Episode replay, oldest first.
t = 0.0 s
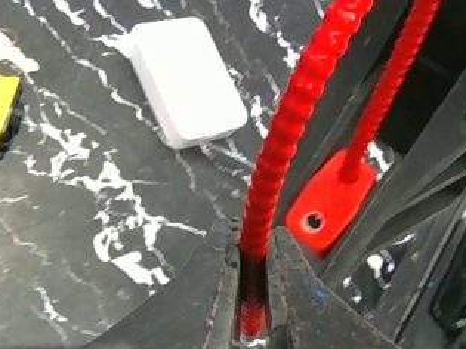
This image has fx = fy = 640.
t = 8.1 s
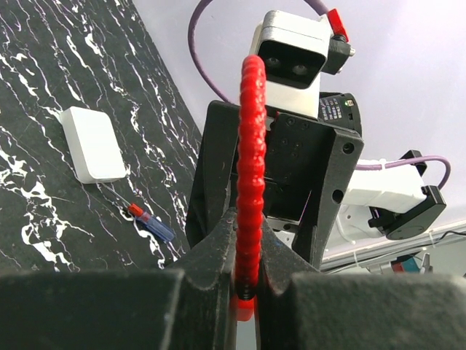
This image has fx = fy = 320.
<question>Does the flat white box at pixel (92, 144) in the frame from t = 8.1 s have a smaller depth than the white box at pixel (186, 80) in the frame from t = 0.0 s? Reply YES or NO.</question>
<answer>YES</answer>
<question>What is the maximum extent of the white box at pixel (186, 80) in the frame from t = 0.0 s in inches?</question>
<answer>About 4.3 inches</answer>
